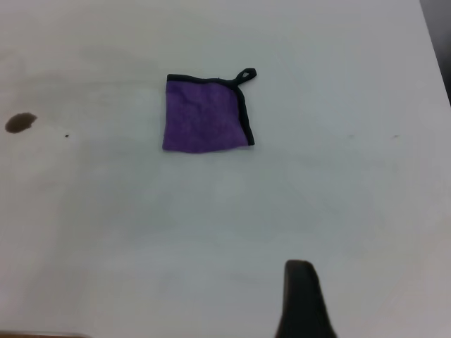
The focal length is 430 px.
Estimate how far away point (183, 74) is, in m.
0.61
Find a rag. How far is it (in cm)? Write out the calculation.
Pixel: (206, 115)
Edge pixels: (165, 109), (245, 111)
Apparent size = sqrt((245 - 165)**2 + (111 - 109)**2) = 80 px
Real size ~ 10.7 cm
Distance from the camera = focal length * real size / apparent size = 430 * 10.7 / 80 = 57.5 cm
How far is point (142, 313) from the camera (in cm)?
45.4
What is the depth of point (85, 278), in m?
0.47
